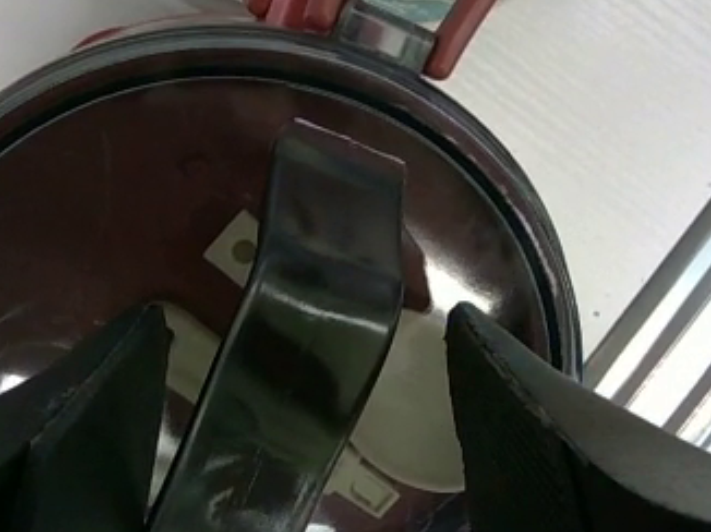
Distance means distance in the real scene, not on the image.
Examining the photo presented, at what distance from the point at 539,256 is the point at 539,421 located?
0.08 m

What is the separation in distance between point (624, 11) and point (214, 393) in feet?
0.89

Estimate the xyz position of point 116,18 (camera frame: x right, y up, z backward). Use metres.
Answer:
(-0.088, 0.091, -0.305)

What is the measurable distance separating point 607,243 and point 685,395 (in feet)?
0.28

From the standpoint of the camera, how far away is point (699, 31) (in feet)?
1.14

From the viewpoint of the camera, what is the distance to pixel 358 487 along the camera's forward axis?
180mm

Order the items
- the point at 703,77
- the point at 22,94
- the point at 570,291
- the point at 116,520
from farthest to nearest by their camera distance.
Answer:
the point at 703,77
the point at 570,291
the point at 22,94
the point at 116,520

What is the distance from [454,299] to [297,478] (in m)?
0.05

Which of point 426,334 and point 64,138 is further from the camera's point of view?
point 426,334

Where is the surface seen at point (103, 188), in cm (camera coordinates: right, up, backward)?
(-4.8, 1.5, -15.7)

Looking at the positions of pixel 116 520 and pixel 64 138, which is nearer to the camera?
pixel 116 520

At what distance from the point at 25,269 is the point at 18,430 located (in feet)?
0.26

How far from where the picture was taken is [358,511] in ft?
0.60

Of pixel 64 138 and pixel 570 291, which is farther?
pixel 570 291

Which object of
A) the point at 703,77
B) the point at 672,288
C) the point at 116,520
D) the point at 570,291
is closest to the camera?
the point at 116,520

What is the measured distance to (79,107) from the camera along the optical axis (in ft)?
0.48

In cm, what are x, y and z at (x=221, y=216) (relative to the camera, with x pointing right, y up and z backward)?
(-2.6, 1.0, -16.3)

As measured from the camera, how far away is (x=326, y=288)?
0.13 meters

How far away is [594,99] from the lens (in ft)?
1.14

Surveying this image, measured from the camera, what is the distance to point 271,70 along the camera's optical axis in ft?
0.48

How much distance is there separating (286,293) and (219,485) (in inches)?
1.29

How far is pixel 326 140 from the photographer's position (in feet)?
0.48

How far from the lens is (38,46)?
0.993 ft
